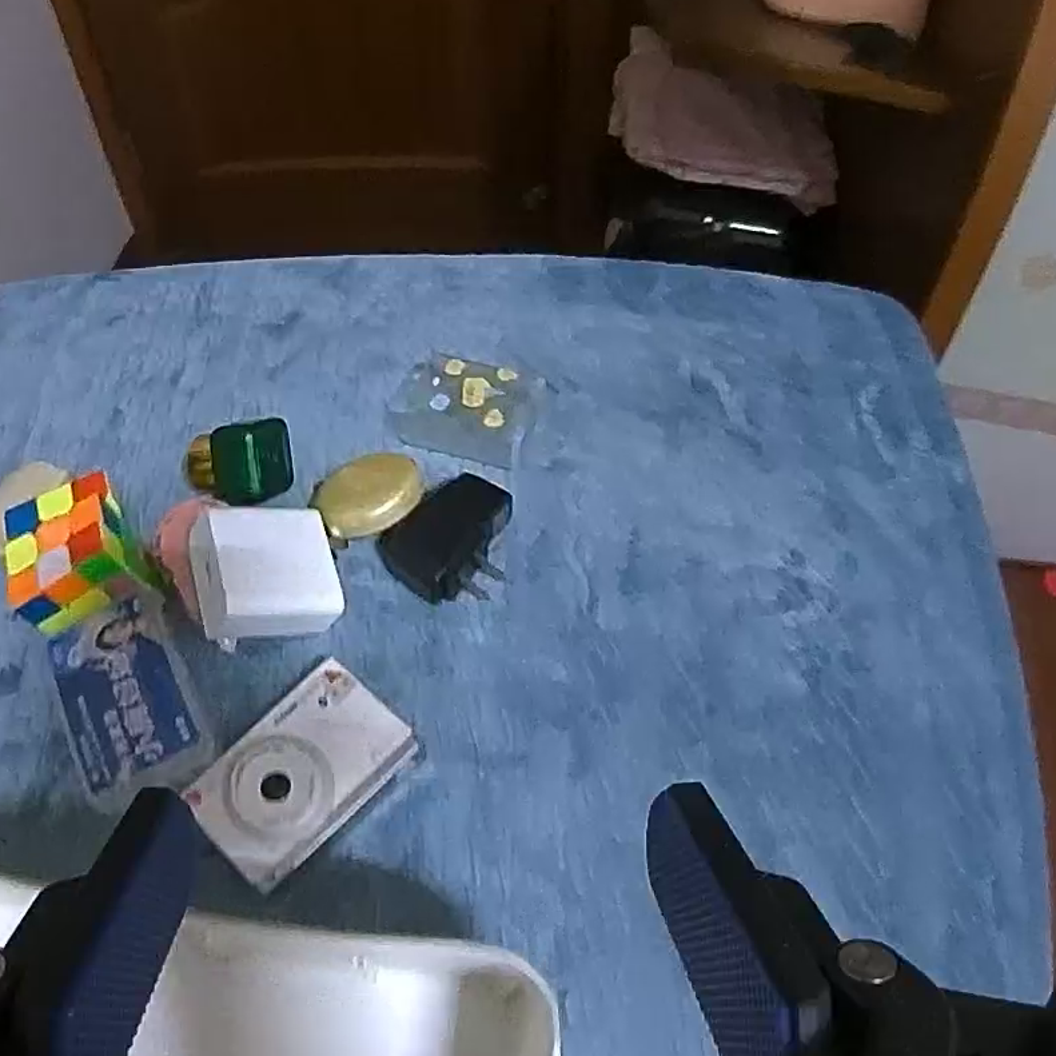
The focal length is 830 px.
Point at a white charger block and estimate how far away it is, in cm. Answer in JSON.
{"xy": [260, 565], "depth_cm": 34.1}
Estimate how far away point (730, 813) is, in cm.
31.2
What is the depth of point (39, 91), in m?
1.078
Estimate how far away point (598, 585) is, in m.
0.368
